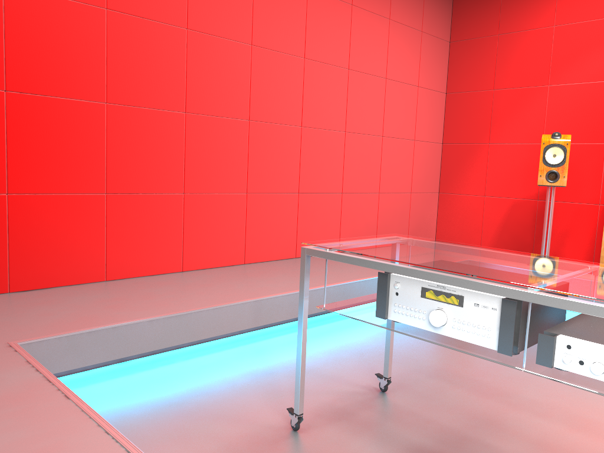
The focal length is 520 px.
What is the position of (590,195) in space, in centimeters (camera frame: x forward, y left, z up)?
(435, -240, 26)

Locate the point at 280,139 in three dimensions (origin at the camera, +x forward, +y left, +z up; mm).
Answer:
(3793, 156, 631)

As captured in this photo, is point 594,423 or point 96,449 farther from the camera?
point 594,423

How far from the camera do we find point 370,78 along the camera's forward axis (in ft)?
14.5

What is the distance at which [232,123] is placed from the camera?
11.4 feet

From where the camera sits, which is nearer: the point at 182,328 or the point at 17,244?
the point at 182,328

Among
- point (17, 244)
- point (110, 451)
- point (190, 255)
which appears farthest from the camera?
point (190, 255)

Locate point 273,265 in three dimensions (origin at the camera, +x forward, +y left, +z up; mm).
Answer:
(3691, 202, -277)

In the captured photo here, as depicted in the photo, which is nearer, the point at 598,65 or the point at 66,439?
the point at 66,439

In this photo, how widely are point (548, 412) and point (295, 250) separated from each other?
2.24 meters

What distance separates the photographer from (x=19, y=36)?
100 inches

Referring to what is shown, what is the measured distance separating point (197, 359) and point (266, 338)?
1.55 ft

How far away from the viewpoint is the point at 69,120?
2752 mm

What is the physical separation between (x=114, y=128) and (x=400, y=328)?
209cm

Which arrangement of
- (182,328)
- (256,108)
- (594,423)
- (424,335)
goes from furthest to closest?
(256,108) → (182,328) → (594,423) → (424,335)

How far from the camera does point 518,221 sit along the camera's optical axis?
15.7 feet

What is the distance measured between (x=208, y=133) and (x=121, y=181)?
664mm

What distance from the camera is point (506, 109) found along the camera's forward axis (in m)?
4.83

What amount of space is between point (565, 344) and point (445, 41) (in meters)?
4.51

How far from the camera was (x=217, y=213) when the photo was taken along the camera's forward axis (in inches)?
137

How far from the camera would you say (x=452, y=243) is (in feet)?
6.40

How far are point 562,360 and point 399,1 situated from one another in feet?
13.3

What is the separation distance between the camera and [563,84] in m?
4.47
